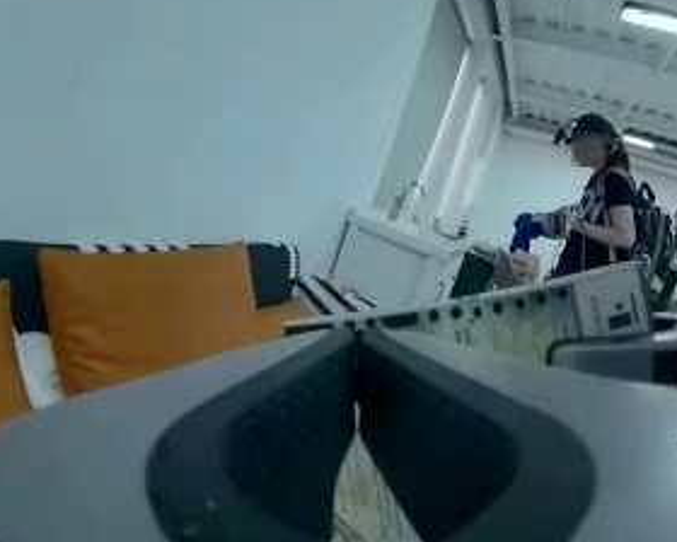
Operator: Pick the farther one: point (x=465, y=272) or point (x=71, y=349). Answer in JSON.
Robot: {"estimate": "point (x=465, y=272)"}
Operator: What's the spatial distance between point (x=83, y=388) and point (x=122, y=76)? [inches] Answer in JSON.
Robot: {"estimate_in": 23.7}
Operator: Distance of point (x=83, y=388) from the lens? [inches] Answer in JSON.
Robot: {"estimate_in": 23.4}
Operator: Point (x=122, y=76) and point (x=327, y=81): how much farther off is the second one? [inches] Answer in JSON.
Robot: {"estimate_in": 21.8}
